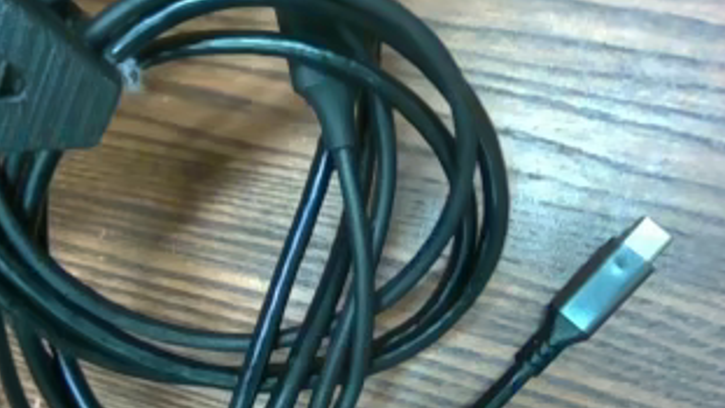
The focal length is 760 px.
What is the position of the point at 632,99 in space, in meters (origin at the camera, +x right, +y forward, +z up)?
(0.062, 0.185, 0.024)

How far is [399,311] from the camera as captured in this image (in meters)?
0.187

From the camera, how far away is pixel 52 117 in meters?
0.123

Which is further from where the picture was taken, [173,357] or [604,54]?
[604,54]

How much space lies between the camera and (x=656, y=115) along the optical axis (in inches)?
7.24

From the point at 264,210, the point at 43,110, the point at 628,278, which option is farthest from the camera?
the point at 264,210

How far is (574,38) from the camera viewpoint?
0.189m

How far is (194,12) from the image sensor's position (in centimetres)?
12.7

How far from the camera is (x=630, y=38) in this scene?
0.187 m

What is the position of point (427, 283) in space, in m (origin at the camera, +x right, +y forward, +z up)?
(0.015, 0.185, -0.019)

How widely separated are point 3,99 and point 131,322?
0.168 feet

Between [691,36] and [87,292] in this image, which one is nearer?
[87,292]

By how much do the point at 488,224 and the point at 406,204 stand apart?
35 millimetres

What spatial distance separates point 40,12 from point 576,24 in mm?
126

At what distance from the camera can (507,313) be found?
184 millimetres

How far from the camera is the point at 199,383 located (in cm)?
15.2

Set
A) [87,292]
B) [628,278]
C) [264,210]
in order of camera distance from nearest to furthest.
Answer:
[87,292]
[628,278]
[264,210]

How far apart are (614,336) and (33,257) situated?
129 millimetres

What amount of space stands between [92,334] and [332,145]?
61 mm

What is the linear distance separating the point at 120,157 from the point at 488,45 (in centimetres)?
10.2

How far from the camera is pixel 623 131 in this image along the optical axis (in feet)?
0.606

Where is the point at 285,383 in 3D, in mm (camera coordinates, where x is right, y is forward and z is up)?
(-15, 144, -35)

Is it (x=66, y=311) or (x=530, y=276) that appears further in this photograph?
(x=530, y=276)
